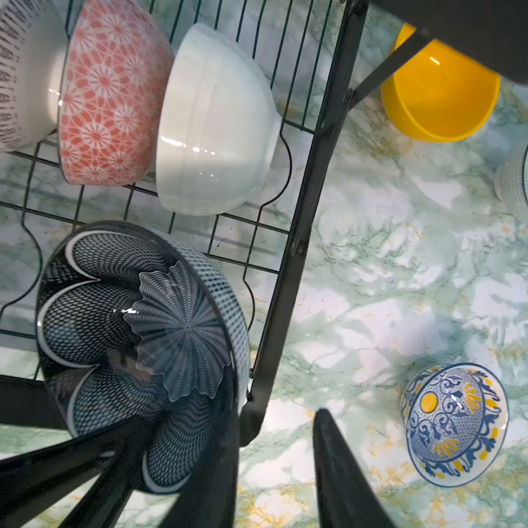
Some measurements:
Prompt: Would the cream-white bowl seen at (221, 119) make it through a 51 mm-wide passage?
A: No
B: Yes
Response: A: No

Prompt: What distance is there between the pink bowl seen at (118, 67) and the cream-white bowl seen at (221, 119)?
A: 57 mm
B: 87 mm
C: 37 mm
D: 133 mm
Response: A: 57 mm

